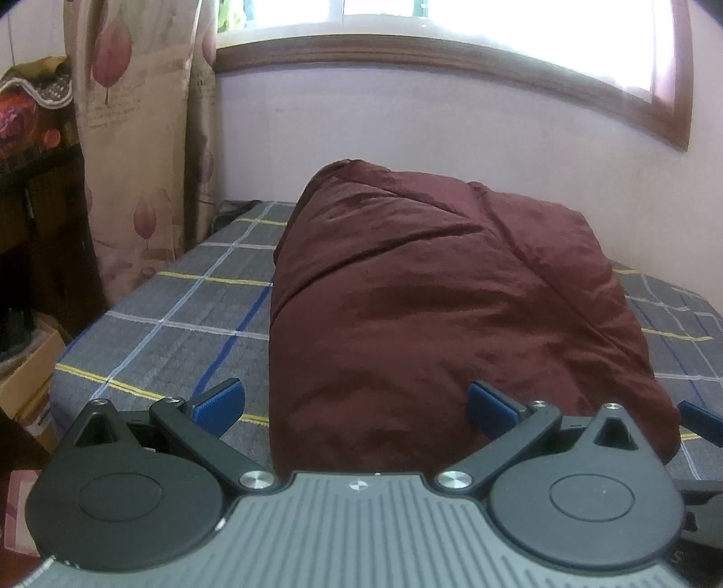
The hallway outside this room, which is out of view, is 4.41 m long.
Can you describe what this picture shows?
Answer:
A gripper with blue pads is in front of a large brown cloth-covered bundle on a checked surface, with a pale wall and a bright window behind it.
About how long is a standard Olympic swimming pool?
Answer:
About 50 metres
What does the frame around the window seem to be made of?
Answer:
The brown part of the frame looks like wood.
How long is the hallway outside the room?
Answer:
4.41 m
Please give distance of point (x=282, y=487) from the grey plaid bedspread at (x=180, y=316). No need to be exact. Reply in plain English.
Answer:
It comes to 45 cm.
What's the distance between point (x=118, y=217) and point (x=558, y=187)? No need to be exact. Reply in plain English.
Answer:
My estimate is 104 cm.
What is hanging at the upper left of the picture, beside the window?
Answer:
It is a beige curtain with a reddish flower or leaf print.
